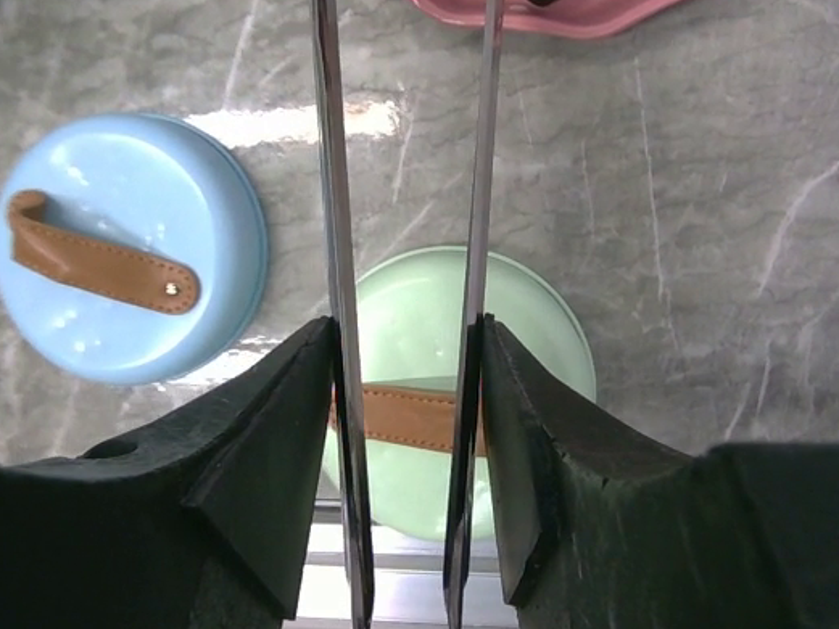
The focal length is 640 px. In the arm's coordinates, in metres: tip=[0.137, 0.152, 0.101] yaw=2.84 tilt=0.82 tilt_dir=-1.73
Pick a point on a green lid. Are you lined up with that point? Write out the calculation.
Green lid: at (409, 298)
Going straight down, the gripper lands at: (448, 296)
Offset right in the picture ≈ -0.015 m
Offset up in the picture ≈ 0.000 m
Picture right, in the arm's axes = (cos(yaw), sin(yaw)) = (cos(2.84), sin(2.84)) = (-0.955, 0.297)
Picture up, in the arm's axes = (-sin(yaw), cos(yaw)) = (-0.297, -0.955)
Move = offset right · picture right + offset up · picture up = -0.015 · (-0.955, 0.297) + 0.000 · (-0.297, -0.955) = (0.014, -0.004) m
Target = tip + move = (0.137, 0.152) + (0.014, -0.004) = (0.151, 0.148) m
Distance to move = √(0.014² + (-0.004)²) = 0.015 m
Lined up (within 0.02 m)? 0.015 < 0.02, so yes
